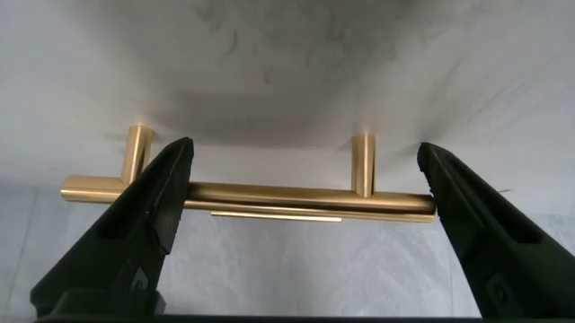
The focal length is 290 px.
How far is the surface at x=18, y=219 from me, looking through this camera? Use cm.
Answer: Approximately 49.8 centimeters
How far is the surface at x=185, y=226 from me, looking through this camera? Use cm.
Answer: Approximately 47.1 centimeters
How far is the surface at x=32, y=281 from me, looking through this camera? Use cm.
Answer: Approximately 47.2 centimeters
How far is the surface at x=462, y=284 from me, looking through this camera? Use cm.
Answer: Approximately 44.5 centimeters
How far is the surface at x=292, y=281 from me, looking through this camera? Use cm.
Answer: Approximately 45.4 centimeters
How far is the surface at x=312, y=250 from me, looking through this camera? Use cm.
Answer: Approximately 45.5 centimeters
